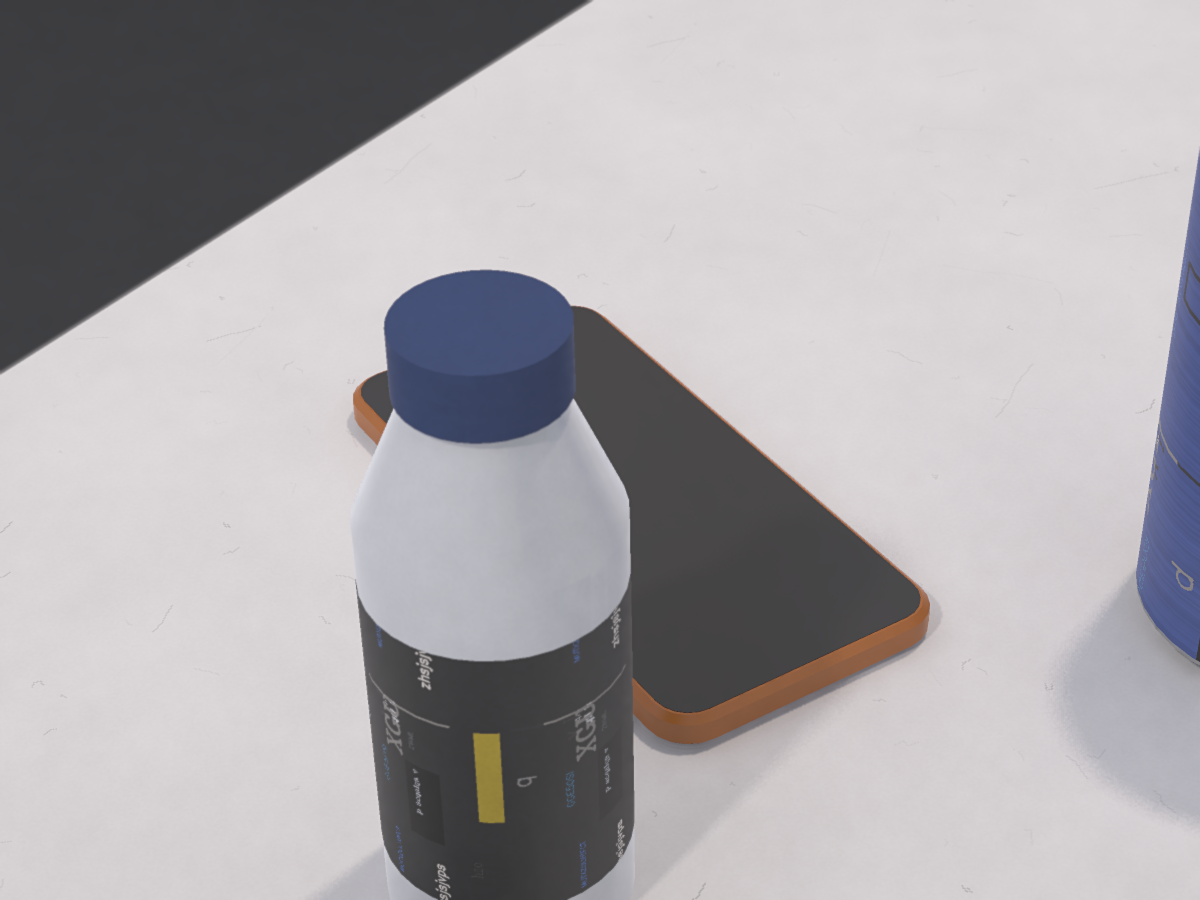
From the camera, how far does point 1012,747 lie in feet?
1.576

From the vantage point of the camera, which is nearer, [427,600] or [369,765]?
[427,600]

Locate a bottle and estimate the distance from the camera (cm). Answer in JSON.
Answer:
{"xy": [495, 606], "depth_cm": 38.5}

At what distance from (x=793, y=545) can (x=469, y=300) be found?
15.5cm

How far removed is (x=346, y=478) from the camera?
21.84 inches

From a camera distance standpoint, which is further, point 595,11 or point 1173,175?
point 595,11

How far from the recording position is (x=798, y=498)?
0.532 metres

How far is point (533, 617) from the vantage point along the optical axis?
38.8cm

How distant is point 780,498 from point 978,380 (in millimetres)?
76

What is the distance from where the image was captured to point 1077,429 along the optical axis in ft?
1.852

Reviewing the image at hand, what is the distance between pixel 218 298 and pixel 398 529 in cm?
24.4

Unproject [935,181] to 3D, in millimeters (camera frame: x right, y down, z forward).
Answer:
(91, -73, 656)

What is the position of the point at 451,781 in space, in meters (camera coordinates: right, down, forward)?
(-0.025, 0.056, 0.410)

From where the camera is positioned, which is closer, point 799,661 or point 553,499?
point 553,499

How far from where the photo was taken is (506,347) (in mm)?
374

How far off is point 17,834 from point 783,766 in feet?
0.492

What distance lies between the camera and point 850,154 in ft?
2.192

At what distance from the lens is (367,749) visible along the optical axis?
483mm
